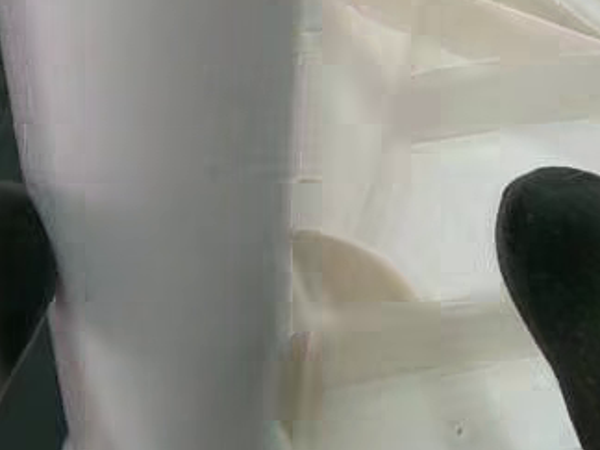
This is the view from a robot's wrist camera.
please estimate depth for the surface at <121, 223>
(Unit: metres)
Answer: about 0.086 meters
Checking: how far is the surface at <223, 250> from my camera right now, in metres?
Answer: about 0.091 meters
depth from camera for the surface at <160, 87>
(Unit: metres)
Answer: about 0.077 meters
How far is it from the surface at <230, 258> over to the surface at <536, 269>, in metres?
Answer: about 0.037 meters
please estimate depth for the surface at <536, 269>
(Unit: metres)
Answer: about 0.097 meters
Depth of the surface at <15, 258> from the viewer, in metres?
Answer: about 0.079 meters
How much distance separates the camera from the surface at <549, 213>, in metres?
Answer: about 0.094 meters
